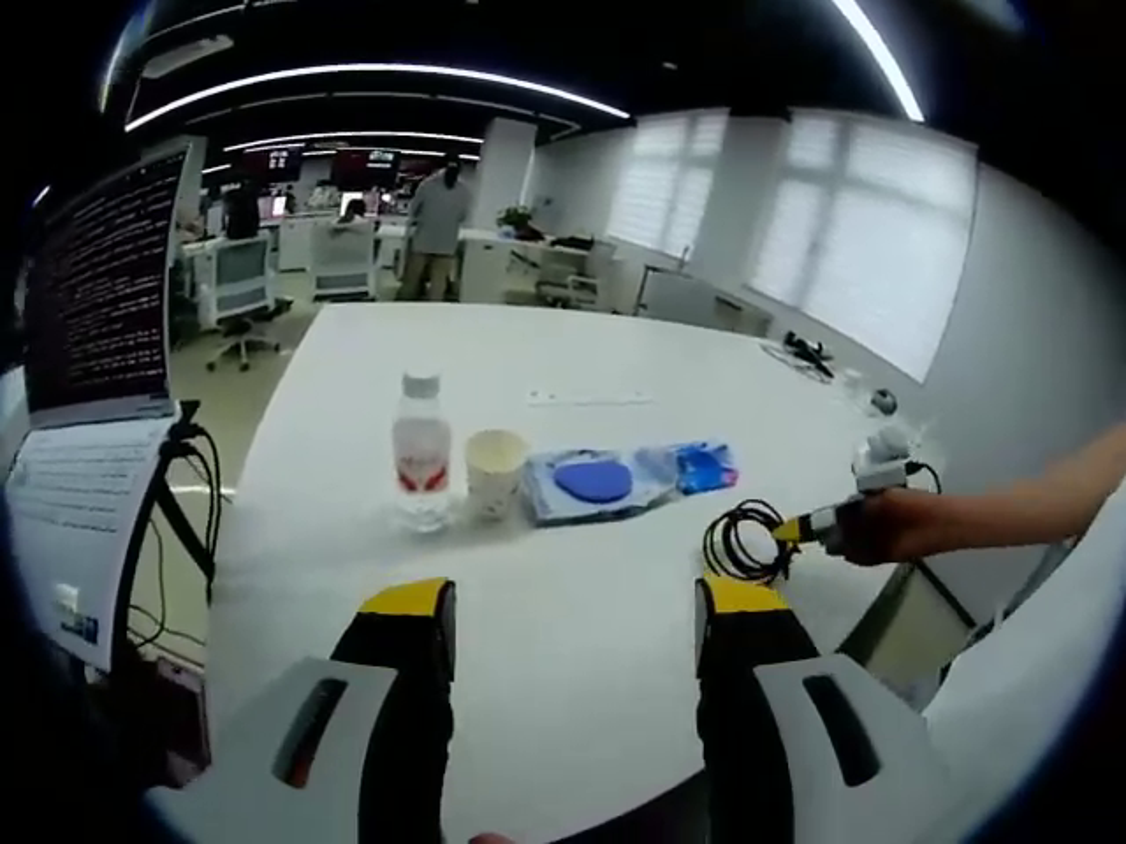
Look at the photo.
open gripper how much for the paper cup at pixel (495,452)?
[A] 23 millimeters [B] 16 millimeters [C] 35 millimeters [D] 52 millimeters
[D] 52 millimeters
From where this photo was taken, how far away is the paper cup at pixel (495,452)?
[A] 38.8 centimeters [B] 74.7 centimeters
[A] 38.8 centimeters
